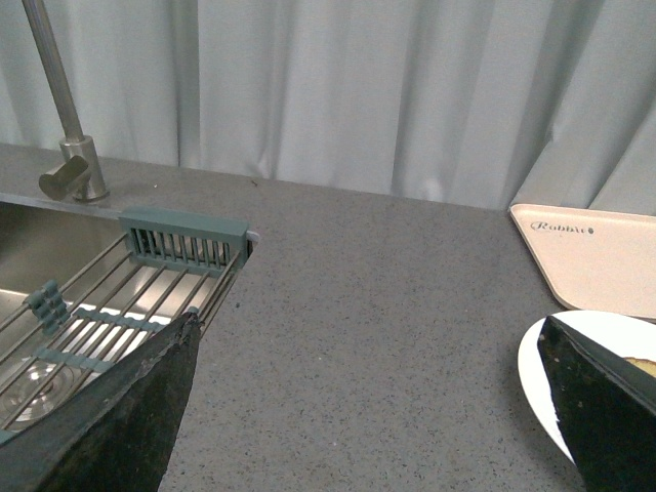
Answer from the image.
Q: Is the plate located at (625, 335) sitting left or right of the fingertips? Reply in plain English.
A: The plate located at (625, 335)? right.
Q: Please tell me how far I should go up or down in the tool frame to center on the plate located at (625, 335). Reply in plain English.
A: Move 22.0 centimeters down.
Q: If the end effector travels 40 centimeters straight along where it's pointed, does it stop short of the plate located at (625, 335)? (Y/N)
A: N.
